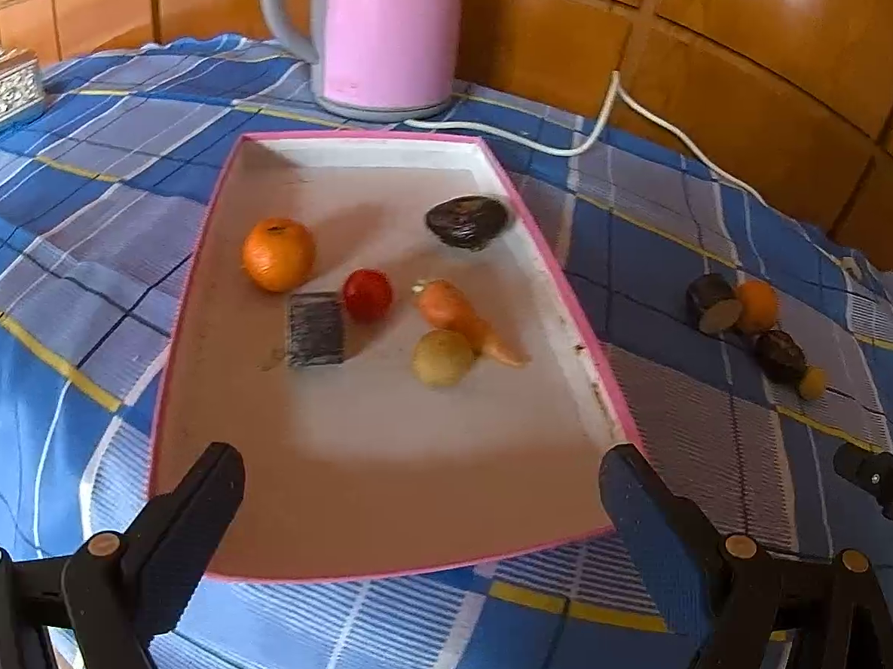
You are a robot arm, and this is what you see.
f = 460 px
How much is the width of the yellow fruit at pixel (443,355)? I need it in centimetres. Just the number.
2.8

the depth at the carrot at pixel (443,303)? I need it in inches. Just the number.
8.9

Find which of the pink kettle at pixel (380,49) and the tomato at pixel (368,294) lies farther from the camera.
pink kettle

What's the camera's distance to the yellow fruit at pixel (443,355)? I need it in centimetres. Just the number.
20.1

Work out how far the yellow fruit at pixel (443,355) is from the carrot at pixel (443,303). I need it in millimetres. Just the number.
34

